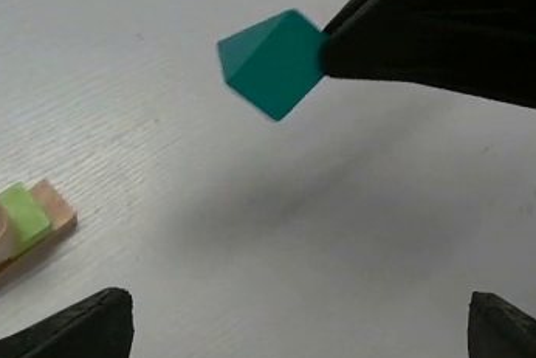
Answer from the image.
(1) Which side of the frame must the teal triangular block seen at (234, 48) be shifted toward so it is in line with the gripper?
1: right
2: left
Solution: 1: right
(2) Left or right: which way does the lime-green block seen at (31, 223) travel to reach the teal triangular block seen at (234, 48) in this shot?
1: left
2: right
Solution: 2: right
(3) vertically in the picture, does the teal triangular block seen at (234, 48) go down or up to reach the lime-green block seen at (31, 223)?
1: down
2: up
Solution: 1: down
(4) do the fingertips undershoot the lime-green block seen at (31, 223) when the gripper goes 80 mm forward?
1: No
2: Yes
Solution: 2: Yes
